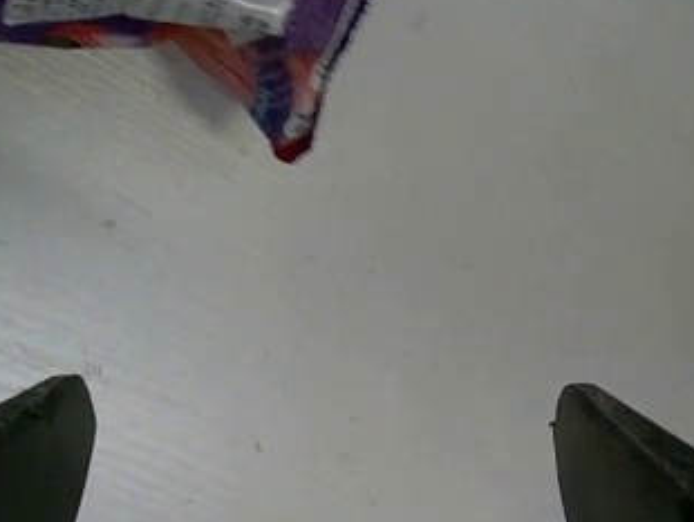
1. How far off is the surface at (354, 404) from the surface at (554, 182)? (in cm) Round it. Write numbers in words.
Eleven centimetres.
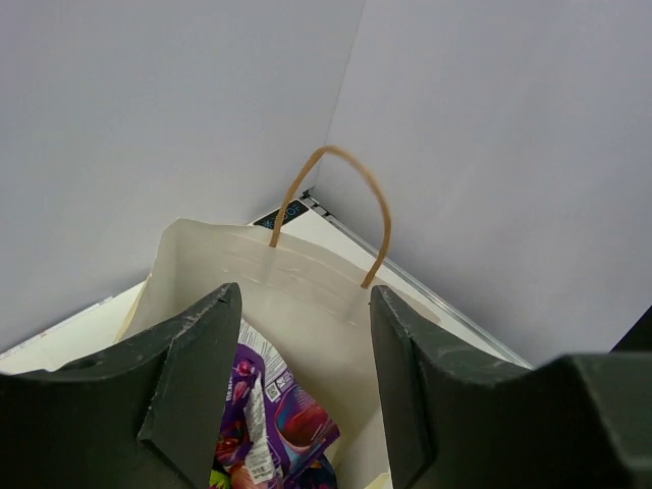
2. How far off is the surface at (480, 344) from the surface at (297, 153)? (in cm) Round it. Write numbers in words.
Forty-two centimetres.
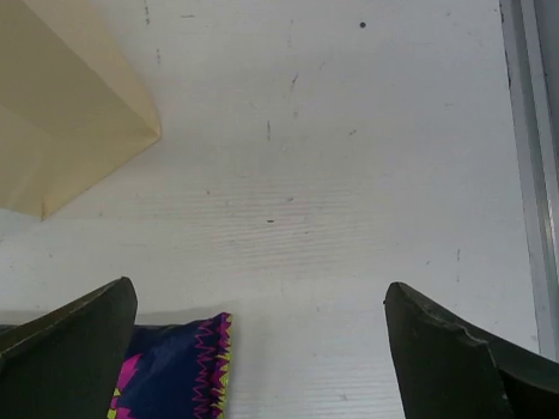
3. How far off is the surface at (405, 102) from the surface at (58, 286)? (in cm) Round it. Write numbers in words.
Thirty centimetres.
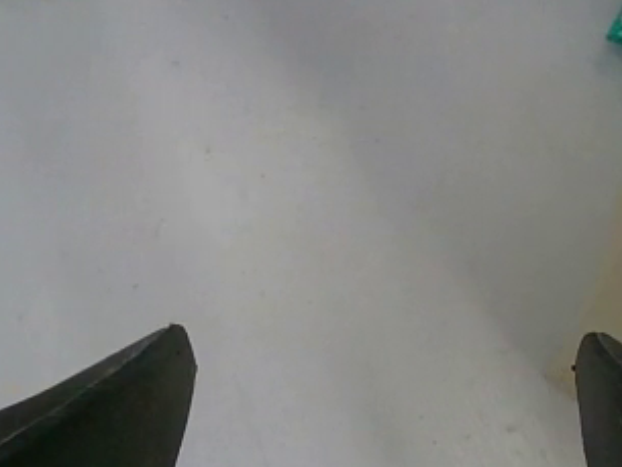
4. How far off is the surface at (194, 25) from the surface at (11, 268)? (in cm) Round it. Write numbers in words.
Eighteen centimetres.
